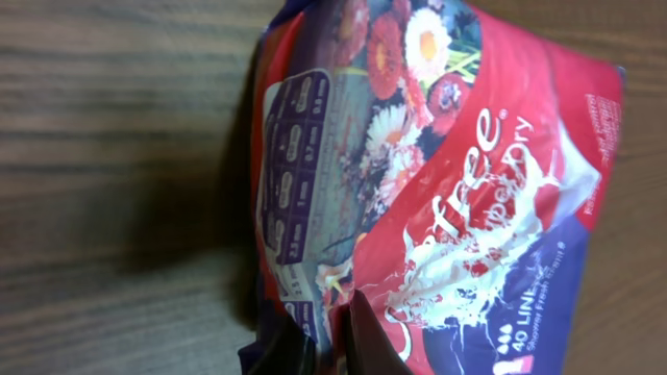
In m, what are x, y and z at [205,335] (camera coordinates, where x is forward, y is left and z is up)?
(0.122, 0.045, -0.054)

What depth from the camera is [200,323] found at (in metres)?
0.121

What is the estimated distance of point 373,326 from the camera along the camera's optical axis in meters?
0.071

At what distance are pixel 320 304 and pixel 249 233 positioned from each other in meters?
0.057

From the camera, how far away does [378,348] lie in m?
0.063

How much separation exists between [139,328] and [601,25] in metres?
0.277

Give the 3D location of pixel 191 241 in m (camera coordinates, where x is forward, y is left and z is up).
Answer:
(0.116, 0.048, -0.019)

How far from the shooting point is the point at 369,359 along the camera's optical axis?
0.059 m

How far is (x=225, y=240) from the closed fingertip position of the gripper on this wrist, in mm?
48

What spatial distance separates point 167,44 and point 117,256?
70mm

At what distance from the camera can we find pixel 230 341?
0.126 metres

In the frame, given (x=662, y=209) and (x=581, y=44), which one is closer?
(x=581, y=44)

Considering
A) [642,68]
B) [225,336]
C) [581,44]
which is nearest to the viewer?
[225,336]

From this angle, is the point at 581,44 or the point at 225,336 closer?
the point at 225,336

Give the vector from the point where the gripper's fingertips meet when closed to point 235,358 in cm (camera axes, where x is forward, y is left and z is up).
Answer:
(3.2, 3.6, -3.1)

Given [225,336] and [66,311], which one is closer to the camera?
[66,311]

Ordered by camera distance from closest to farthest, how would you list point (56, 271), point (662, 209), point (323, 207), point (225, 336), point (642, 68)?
point (323, 207) < point (56, 271) < point (225, 336) < point (642, 68) < point (662, 209)

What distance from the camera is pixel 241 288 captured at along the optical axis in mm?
125

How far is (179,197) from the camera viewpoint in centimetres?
11.3

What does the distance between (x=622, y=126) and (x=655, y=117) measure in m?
0.038

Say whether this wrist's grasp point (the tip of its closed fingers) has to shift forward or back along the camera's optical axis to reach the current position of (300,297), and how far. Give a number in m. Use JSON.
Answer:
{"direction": "back", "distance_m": 0.020}

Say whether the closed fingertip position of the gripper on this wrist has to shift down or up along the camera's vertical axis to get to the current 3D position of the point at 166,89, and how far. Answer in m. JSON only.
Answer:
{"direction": "up", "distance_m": 0.066}

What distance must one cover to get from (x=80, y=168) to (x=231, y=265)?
0.057 m

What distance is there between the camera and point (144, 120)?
107mm

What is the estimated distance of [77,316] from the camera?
0.105 metres

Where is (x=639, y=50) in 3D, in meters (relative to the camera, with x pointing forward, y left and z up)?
(0.214, -0.197, 0.086)
